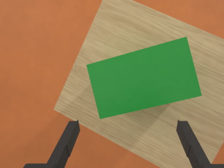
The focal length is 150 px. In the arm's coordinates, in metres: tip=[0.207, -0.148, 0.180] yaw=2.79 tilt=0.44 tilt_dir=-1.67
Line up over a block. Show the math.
Block: pixel (144, 78)
Going straight down, the gripper lands at: (136, 103)
Error right in the picture: about 0.013 m
Error up in the picture: about 0.037 m
Picture right, in the arm's axes = (cos(yaw), sin(yaw)) = (cos(2.79), sin(2.79)) = (-0.939, 0.344)
Picture up, in the arm's axes = (-sin(yaw), cos(yaw)) = (-0.344, -0.939)
Move = error right * picture right + error up * picture up = 0.013 * (-0.939, 0.344) + 0.037 * (-0.344, -0.939) = (-0.025, -0.030) m
Target = tip + move = (0.207, -0.148) + (-0.025, -0.030) = (0.182, -0.178) m
Distance to move = sqrt((-0.025)^2 + (-0.030)^2) = 0.039 m
Already lined up (within 0.02 m)? 0.039 >= 0.02, so no
